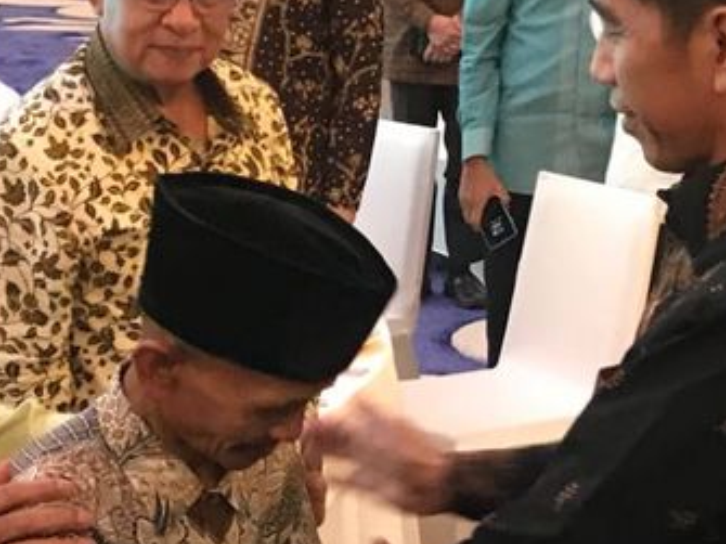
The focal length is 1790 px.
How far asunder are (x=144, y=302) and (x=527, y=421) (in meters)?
2.25

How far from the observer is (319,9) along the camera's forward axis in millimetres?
3386

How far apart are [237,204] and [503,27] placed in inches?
115

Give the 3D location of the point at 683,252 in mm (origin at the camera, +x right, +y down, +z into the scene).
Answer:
(263, -16, 1458)

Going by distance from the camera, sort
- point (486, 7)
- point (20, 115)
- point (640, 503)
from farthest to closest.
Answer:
point (486, 7), point (20, 115), point (640, 503)

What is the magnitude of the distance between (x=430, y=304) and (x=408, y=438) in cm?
422

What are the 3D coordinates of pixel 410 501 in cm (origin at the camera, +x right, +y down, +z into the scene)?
(5, 22, 172)

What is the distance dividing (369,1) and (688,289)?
85.5 inches

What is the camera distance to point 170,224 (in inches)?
55.0

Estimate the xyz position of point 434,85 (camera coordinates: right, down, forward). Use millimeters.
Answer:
(220, -571, 5483)

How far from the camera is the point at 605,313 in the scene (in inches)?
142

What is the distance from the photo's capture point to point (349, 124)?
344 cm

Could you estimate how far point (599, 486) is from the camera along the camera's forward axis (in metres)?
1.29

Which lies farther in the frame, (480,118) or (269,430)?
(480,118)

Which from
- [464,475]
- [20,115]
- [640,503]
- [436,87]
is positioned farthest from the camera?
[436,87]

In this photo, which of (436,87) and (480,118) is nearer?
(480,118)

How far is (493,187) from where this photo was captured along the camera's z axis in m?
4.27

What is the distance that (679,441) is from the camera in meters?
1.27

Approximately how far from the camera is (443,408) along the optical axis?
367 cm

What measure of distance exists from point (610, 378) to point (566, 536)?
125 mm

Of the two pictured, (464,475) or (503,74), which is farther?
(503,74)

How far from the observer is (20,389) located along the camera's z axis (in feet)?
7.22

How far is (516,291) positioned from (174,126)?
1619 mm
